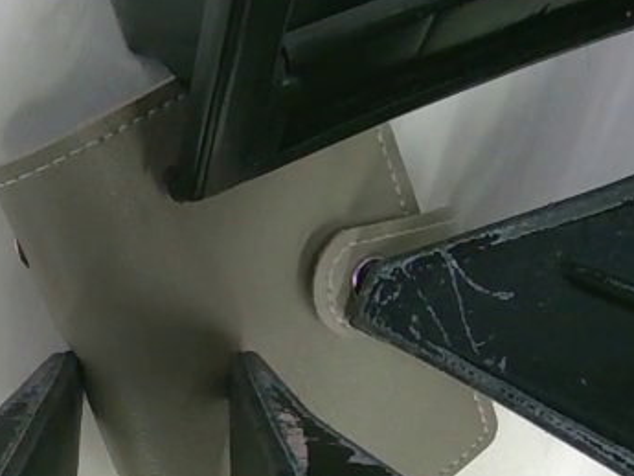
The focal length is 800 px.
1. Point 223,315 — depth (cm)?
14.4 cm, roughly.
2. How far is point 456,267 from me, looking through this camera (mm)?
I'd say 140 mm.
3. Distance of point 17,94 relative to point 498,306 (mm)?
Around 89 mm.
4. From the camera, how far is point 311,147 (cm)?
13.1 cm from the camera.
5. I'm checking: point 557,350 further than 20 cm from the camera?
Nope
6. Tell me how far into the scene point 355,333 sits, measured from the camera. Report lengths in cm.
I'd estimate 16.0 cm.
